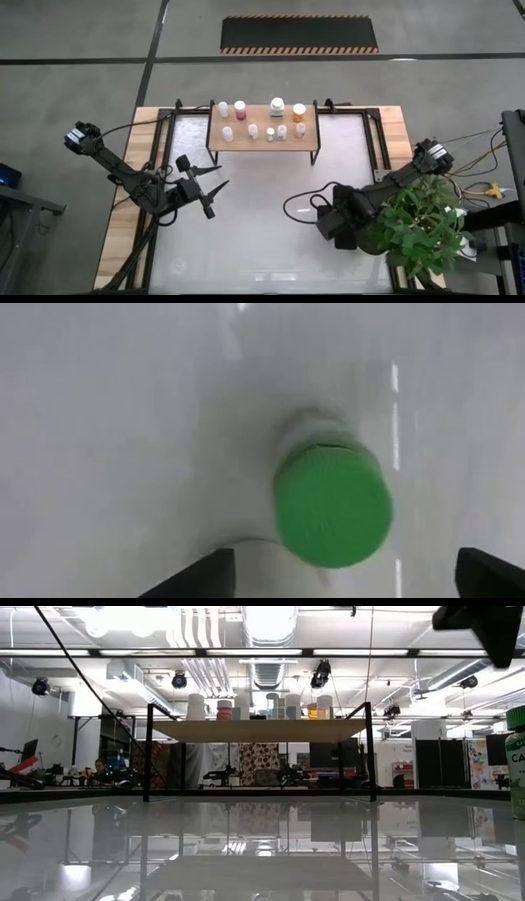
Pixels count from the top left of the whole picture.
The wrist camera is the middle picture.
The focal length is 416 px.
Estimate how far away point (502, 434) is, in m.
0.237
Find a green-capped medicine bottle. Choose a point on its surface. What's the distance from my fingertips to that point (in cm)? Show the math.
Where the fingertips would meet: at (357, 573), depth ≈ 10.9 cm
Green-capped medicine bottle: at (333, 508), depth ≈ 14.7 cm
Ahead = object depth - fingertip depth = 14.7 - 10.9 = 3.8 cm
Right of the fingertips ≈ -0.5 cm
Down from the fingertips ≈ -1.6 cm
Total distance = sqrt(ahead^2 + right^2 + down^2) = sqrt(3.8^2 + (-0.5)^2 + (-1.6)^2) = 4.2 cm
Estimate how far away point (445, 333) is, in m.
0.218
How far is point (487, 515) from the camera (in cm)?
25.4
